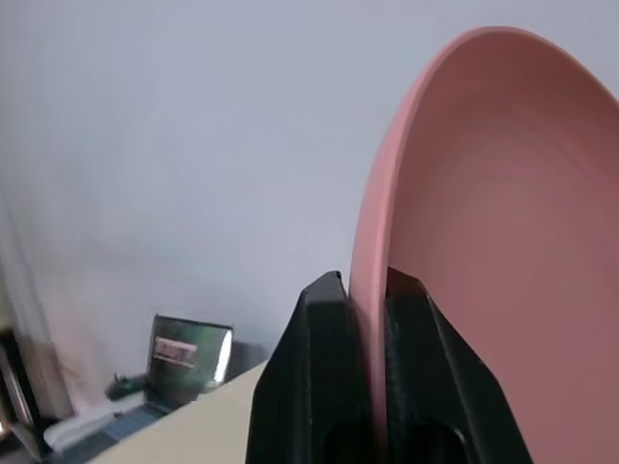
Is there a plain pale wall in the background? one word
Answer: Yes
Going by depth from the camera, is point [574, 85] the nearer one relative to point [420, 331]?
Answer: no
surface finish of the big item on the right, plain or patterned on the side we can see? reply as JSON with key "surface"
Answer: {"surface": "plain"}
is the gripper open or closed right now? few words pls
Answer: Closed on an object
